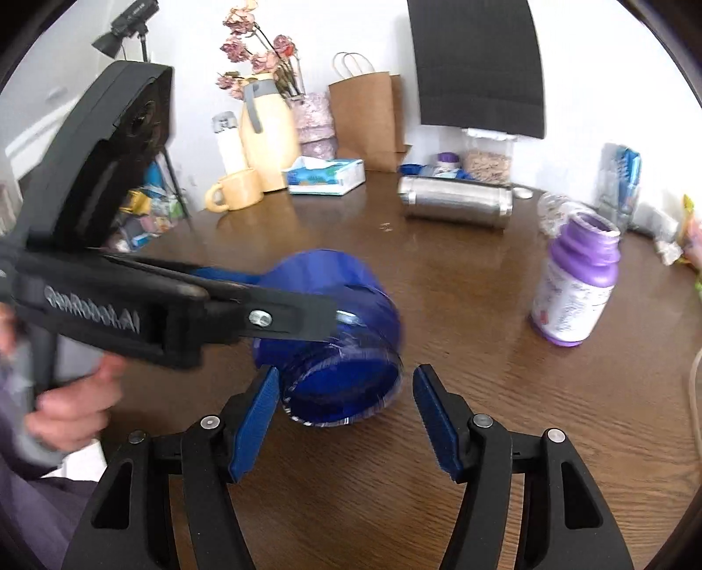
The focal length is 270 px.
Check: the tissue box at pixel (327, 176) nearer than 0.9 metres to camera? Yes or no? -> Yes.
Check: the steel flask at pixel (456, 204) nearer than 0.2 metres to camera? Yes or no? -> No.
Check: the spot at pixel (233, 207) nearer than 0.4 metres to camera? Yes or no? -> No.
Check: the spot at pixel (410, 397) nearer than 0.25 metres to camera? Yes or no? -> Yes.
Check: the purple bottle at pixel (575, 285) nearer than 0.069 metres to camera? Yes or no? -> No.
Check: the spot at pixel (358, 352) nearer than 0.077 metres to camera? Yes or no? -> No.
